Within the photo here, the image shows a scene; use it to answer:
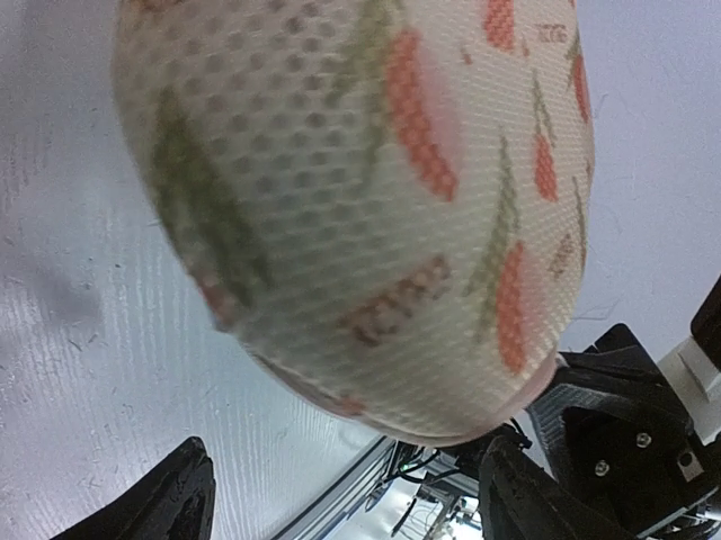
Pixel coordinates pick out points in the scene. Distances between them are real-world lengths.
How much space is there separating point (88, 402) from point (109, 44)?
0.385ft

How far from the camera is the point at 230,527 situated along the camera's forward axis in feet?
0.702

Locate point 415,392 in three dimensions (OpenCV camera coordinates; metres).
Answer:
(0.013, 0.026, 0.074)

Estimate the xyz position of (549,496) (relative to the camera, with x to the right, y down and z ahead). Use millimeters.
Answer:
(40, 47, 61)

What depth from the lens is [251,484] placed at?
0.220 m

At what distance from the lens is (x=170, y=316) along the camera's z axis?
0.133m

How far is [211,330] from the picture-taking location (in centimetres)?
15.3

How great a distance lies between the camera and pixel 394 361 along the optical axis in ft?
0.232

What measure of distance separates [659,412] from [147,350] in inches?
7.69

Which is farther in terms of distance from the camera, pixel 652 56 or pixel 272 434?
pixel 652 56

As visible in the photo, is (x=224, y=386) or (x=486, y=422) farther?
(x=224, y=386)

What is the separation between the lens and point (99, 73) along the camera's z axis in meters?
0.082

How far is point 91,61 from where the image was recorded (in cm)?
7.8

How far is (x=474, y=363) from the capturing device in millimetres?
80

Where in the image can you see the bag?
(372, 181)

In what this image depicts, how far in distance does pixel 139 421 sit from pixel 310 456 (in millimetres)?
179

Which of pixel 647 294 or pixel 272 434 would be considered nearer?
pixel 272 434

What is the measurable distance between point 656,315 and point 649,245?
0.112 meters
